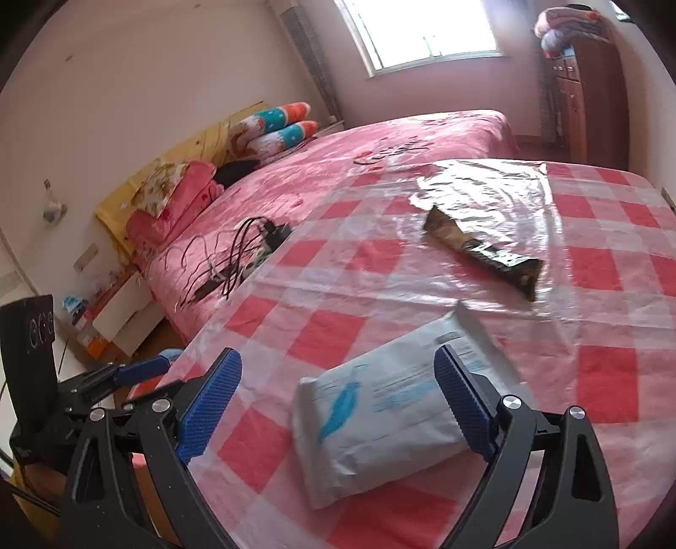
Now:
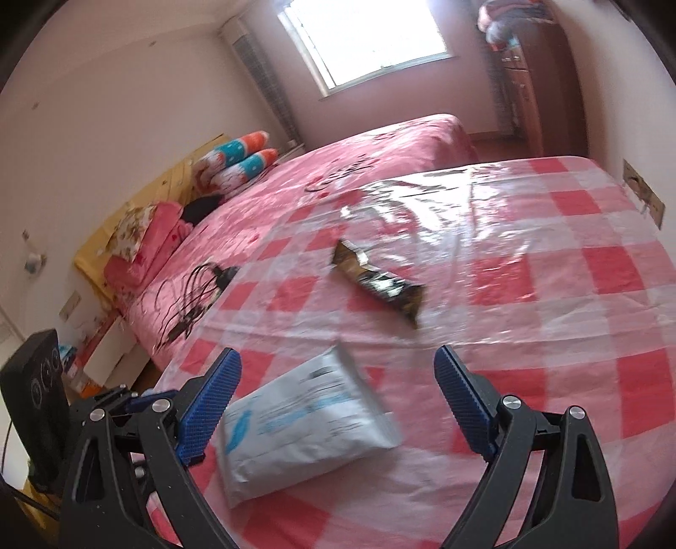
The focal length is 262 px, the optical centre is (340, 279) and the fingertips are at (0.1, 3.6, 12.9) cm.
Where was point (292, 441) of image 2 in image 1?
[425, 417]
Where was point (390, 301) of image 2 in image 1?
[506, 271]
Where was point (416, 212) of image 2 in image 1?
[502, 193]
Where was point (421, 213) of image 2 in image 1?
[507, 195]
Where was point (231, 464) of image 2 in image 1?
[331, 452]
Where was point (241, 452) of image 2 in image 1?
[348, 436]
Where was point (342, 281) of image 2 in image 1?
[439, 247]
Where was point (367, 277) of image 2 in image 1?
[472, 245]
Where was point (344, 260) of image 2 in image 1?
[440, 226]
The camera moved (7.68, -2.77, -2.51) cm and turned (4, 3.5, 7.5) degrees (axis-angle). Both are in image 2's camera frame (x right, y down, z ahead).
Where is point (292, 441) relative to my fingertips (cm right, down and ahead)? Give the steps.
Match in image 1: (425, 417)
Lens distortion: too large to triangulate
Estimated depth ≈ 14.0 cm
Right of the camera ≈ -3.1 cm
Down from the camera ≈ 10.2 cm
Offset = (right, down, depth) − fingertips = (-3.1, 10.2, 14.0) − (0.1, 3.6, 12.9) = (-3.2, 6.6, 1.1) cm
Between the fingers? no
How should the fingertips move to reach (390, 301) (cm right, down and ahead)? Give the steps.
Match in image 1: (506, 271)
Lens distortion: too large to triangulate
Estimated depth ≈ 21.3 cm
Right of the camera = (x − centre x) × depth ÷ focal length = (390 − 340) × 21.3 ÷ 262 = 4.1 cm
Down from the camera = (y − centre y) × depth ÷ focal length = (301 − 279) × 21.3 ÷ 262 = 1.8 cm
Offset = (right, down, depth) − fingertips = (4.1, 1.8, 21.3) − (0.1, 3.6, 12.9) = (4.0, -1.8, 8.4) cm
Between the fingers? no
